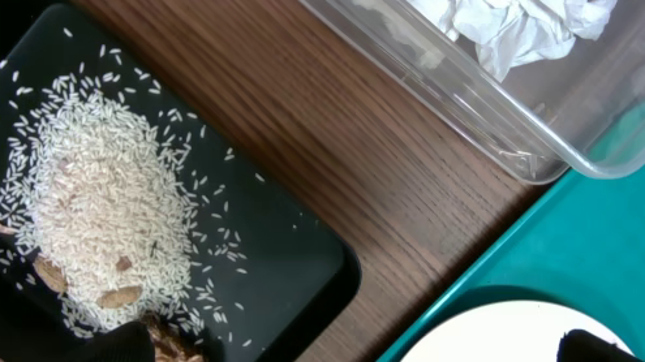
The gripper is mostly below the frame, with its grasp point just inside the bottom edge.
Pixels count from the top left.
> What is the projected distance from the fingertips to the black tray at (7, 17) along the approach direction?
20.1 cm
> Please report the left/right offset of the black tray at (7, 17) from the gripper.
left 20.9 cm
